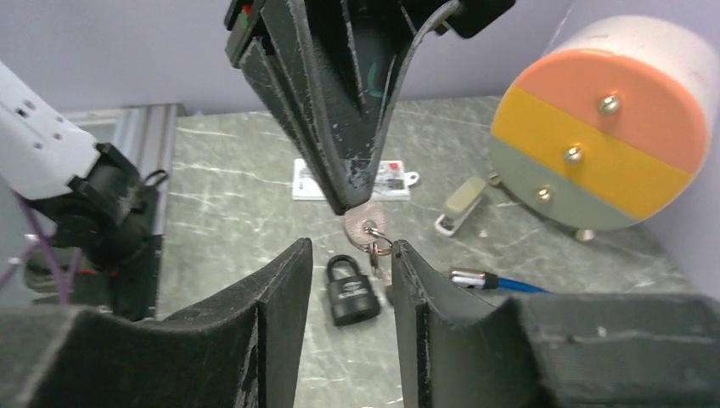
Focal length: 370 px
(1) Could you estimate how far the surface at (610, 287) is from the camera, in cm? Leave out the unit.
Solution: 50.0
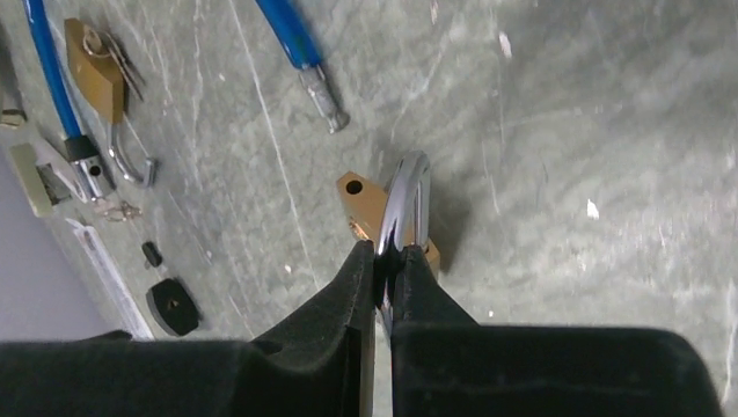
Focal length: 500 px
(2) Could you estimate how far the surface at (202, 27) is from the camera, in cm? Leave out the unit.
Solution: 29.3
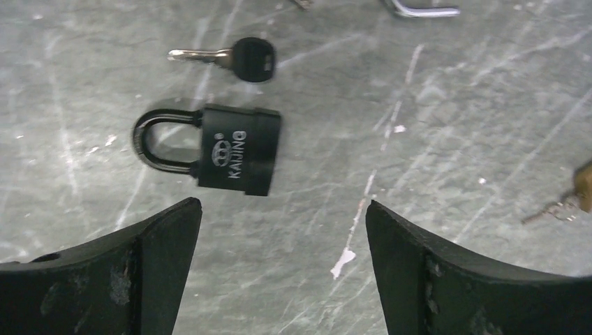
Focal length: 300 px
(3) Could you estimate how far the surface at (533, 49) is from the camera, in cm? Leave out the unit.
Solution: 23.9
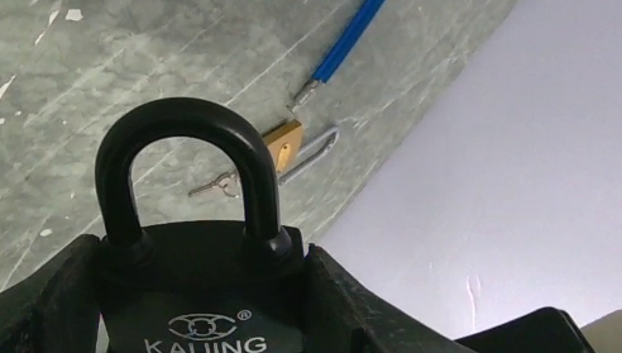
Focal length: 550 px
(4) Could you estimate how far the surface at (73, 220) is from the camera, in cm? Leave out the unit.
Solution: 32.5
